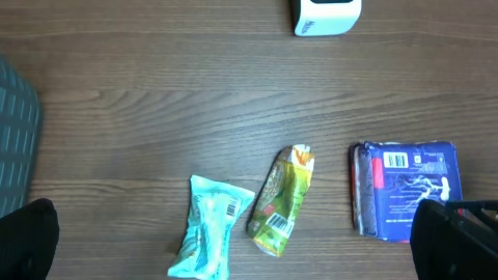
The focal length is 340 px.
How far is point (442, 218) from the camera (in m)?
0.081
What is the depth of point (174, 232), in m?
0.446
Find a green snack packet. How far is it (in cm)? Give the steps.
Pixel: (272, 222)
Opposite edges: (261, 248), (302, 145)
Size in pixels = sqrt((302 - 261)^2 + (248 - 145)^2) = 111 px
Actual size ≈ 13.5 cm
Distance from the camera = focal length * actual size / size in pixels = 340 * 13.5 / 111 = 41.4 cm
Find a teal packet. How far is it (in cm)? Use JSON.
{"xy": [221, 200], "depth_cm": 43.1}
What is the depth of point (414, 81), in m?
0.525
